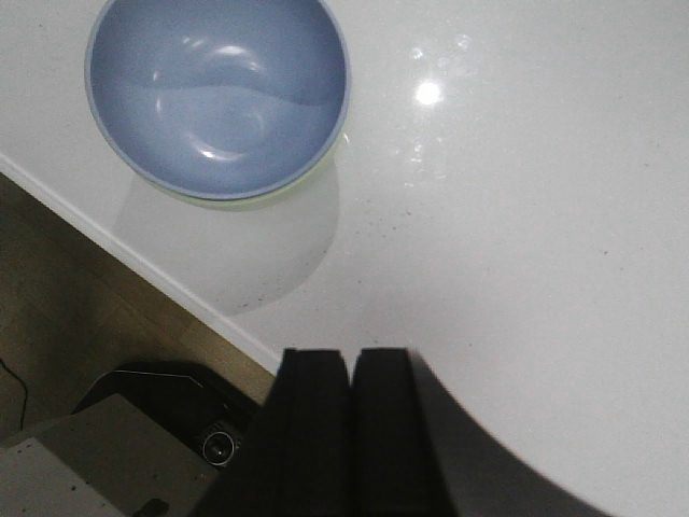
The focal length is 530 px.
Please tell me whether the point at 586,385 or the point at 366,499 is farther from the camera.
the point at 586,385
Estimate how far from the lens the point at 656,136 is. A rough figure will do. Say it as you would aloud.
thirteen inches
In this image, is the point at 633,193 over 30 inches away from the camera? Write 1 for yes and 0 for no.
0
What's the range from the camera to the point at 39,151? A rough figure will do. Say it as you would aloud.
fourteen inches
how far away is the point at 455,227 from the camera in this shot
A rough figure will do. Say it as you would aloud.
thirteen inches
Guess how far the point at 628,162 is from the lens. A rough figure will do. Say it as you would aloud.
thirteen inches
